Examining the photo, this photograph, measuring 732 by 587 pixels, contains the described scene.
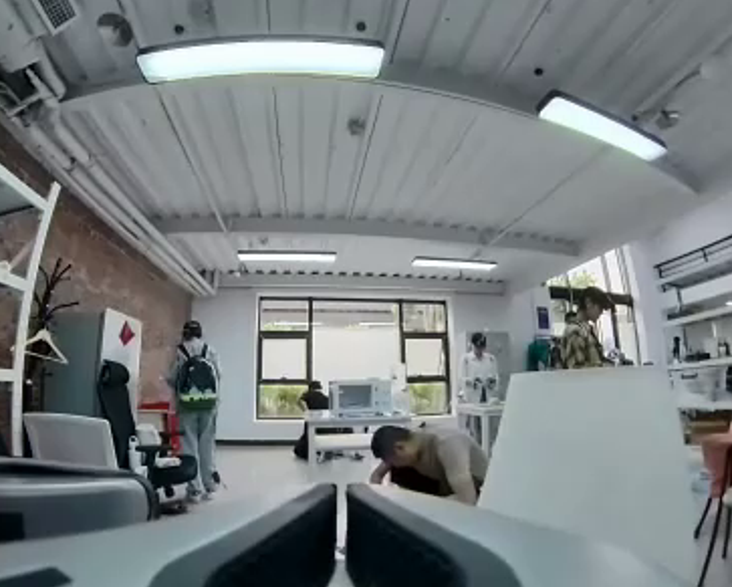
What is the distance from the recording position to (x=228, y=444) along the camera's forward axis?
4.211m

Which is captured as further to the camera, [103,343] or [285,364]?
[285,364]

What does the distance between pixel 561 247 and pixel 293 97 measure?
4006 millimetres

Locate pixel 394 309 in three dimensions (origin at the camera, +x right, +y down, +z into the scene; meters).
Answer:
(0.476, 0.264, 5.086)

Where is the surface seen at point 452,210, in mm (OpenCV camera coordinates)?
(1005, -966, 3489)

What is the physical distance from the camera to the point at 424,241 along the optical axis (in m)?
3.709

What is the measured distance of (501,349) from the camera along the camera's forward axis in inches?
202.25

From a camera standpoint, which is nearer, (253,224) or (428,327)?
(253,224)

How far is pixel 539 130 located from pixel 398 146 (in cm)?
117.6

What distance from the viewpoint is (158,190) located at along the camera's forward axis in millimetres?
2714

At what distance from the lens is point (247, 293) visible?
478.2cm

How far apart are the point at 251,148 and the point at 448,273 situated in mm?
3727

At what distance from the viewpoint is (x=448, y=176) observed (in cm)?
289.6

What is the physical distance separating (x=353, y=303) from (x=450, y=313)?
65.51 inches

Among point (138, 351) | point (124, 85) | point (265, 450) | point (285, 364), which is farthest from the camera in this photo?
point (285, 364)

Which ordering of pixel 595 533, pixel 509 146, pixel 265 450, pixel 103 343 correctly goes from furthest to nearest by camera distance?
1. pixel 265 450
2. pixel 509 146
3. pixel 103 343
4. pixel 595 533

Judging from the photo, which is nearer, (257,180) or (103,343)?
(103,343)

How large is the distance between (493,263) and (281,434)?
13.378 feet

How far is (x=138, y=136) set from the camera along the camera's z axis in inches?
78.87

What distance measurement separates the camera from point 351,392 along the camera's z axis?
2149 mm

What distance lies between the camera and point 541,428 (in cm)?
21.5

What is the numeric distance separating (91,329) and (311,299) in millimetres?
3419

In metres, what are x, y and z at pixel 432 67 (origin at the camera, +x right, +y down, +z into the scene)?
(0.447, -1.472, 1.775)
